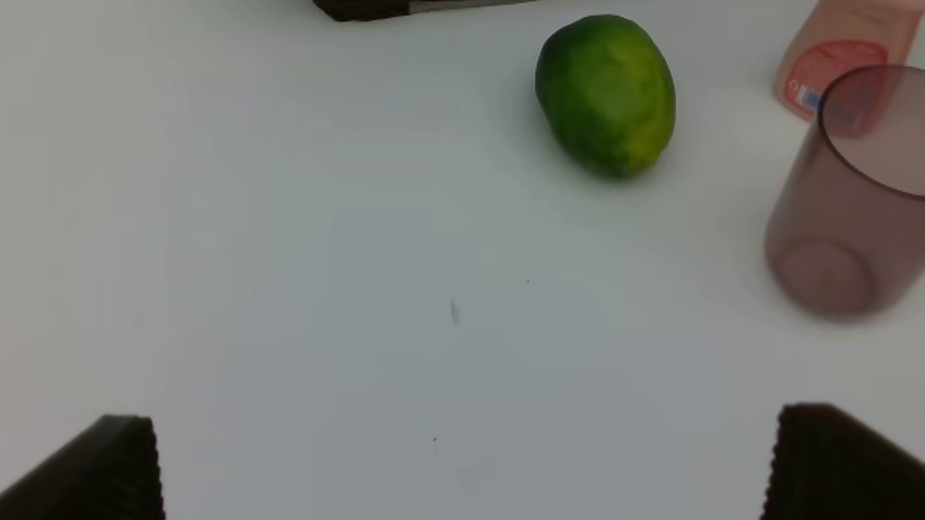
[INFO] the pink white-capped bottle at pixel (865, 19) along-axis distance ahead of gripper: 0.327 meters.
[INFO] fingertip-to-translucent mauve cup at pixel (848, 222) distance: 0.296 meters.
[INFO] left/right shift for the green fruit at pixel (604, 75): Right: 0.076 meters.
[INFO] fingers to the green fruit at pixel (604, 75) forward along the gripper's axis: 0.328 meters.
